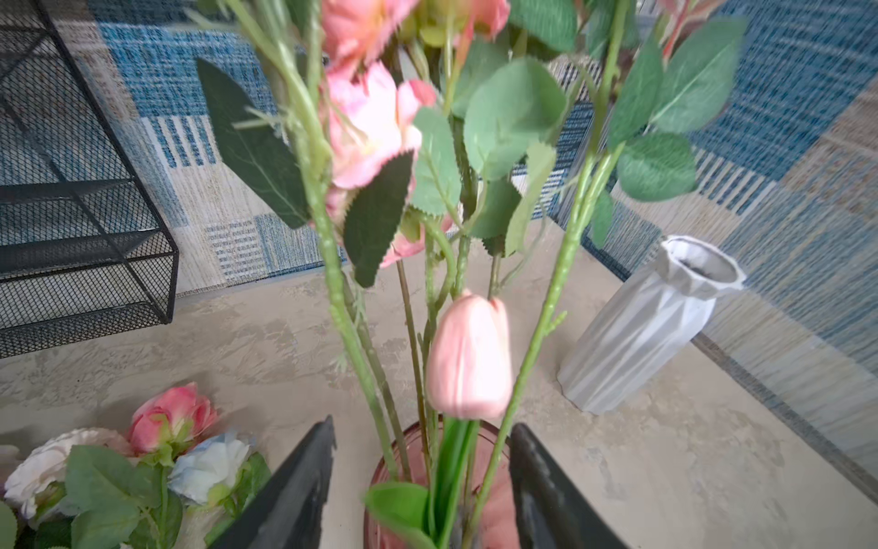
Loading items starting from the right side of the image, is the white rose at (208, 465) loaded after or before the vase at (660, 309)?
1. after 2. before
-> 1
If I'm setting the vase down, will it need less room than the white rose at (208, 465)?
1. yes 2. no
-> 2
If the white rose at (208, 465) were moved slightly leftward in the frame, would it get farther from the vase in the image?
1. yes 2. no
-> 1
Which one is the better candidate to cover up the other by being placed over it, the vase or the white rose at (208, 465)?
1. the vase 2. the white rose
-> 1
